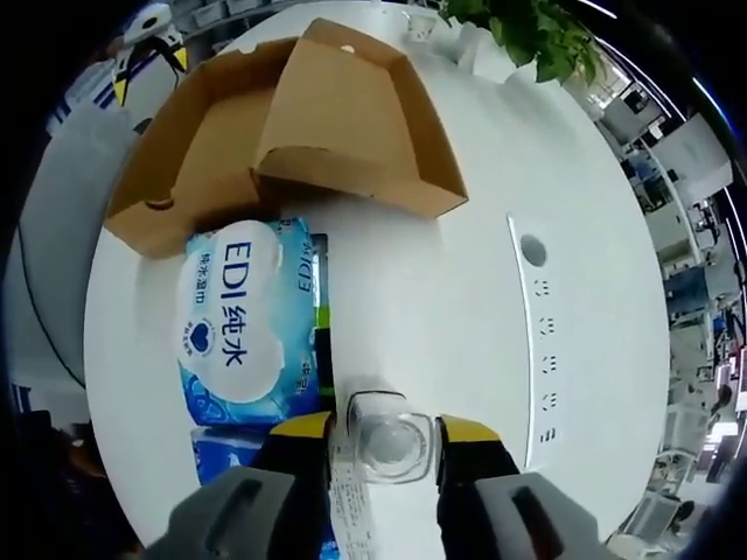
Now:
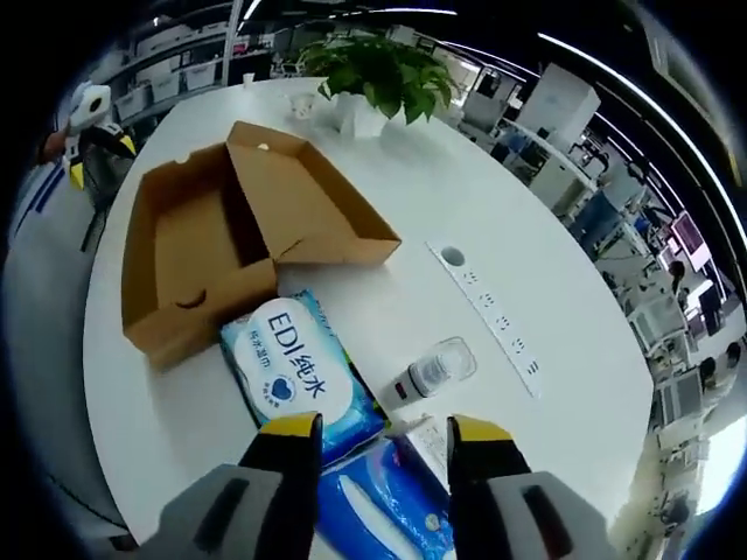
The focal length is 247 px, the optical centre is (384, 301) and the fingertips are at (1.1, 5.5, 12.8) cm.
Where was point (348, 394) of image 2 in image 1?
[270, 381]
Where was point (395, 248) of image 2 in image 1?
[458, 205]
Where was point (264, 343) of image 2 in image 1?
[209, 273]
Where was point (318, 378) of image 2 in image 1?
[241, 343]
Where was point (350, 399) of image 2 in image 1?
[271, 387]
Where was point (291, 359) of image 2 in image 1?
[224, 306]
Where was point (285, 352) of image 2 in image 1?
[223, 295]
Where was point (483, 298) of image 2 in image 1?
[544, 321]
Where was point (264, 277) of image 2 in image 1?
[239, 188]
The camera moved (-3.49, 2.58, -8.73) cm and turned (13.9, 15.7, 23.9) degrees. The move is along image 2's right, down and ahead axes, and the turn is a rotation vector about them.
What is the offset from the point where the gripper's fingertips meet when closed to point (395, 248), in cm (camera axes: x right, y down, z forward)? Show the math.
In image 1: (458, 205)
Lens distortion: small
Without the rotation = (458, 205) rotated by (-13.9, -15.7, -23.9) degrees = (358, 263)
Parallax in x = 358 - 395 = -37 px
Pixels from centre = 358 - 384 = -26 px
Depth = (focal length · move right - pixels from centre · move ahead) / parallax = (247 · (-3.49) - (-26) · (-8.73)) / (-37) = (-862.03 - 226.98) / (-37) = -1089.01 / (-37) = 29.4 cm
Right of the camera ≈ 1.4 cm
Down from the camera ≈ -6.5 cm
Offset = (right, down, depth) - fingertips = (1.4, -6.5, 29.4) - (1.1, 5.5, 12.8) = (0.3, -12.0, 16.6) cm
If I closed now, would that point be between the fingertips? no
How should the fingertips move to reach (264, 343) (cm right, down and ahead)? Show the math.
In image 1: (209, 273)
Lens distortion: too large to triangulate
Depth ≈ 17.1 cm
Right of the camera ≈ -9.2 cm
Down from the camera ≈ 3.2 cm
Offset = (right, down, depth) - fingertips = (-9.2, 3.2, 17.1) - (1.1, 5.5, 12.8) = (-10.3, -2.3, 4.3) cm
If I closed now, would that point be between the fingertips? no
